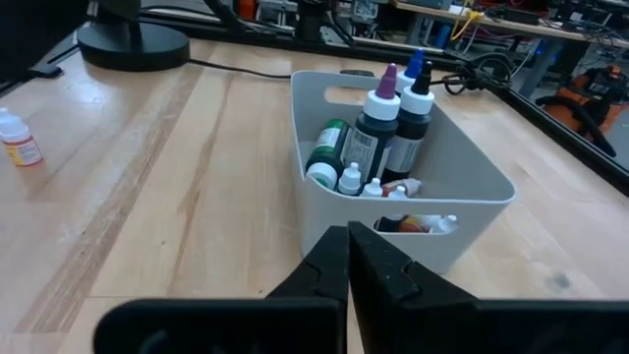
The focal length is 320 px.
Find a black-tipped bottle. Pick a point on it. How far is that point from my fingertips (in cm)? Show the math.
Where the fingertips would meet: at (347, 233), depth: about 10.9 cm
Black-tipped bottle: at (418, 97), depth: about 26.4 cm
Forward = object depth - fingertip depth = 26.4 - 10.9 = 15.5 cm
Right of the fingertips: about 7.3 cm
Down from the fingertips: about -8.5 cm
Distance = sqrt(forward^2 + right^2 + down^2) = sqrt(15.5^2 + 7.3^2 + (-8.5)^2) = 19.1 cm
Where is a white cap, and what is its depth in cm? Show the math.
Position in the image: (321, 171)
Edge pixels: (311, 165), (336, 181)
Span in the image = sqrt((336 - 311)^2 + (181 - 165)^2) = 30 px
Physical span: about 2.5 cm
Depth = focal length * physical span / span in the image = 320 * 2.5 / 30 = 26.7 cm
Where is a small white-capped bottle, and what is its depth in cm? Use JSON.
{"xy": [21, 146], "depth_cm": 25.6}
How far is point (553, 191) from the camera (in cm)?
37.1
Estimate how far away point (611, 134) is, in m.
2.793
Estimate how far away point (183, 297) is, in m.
0.200
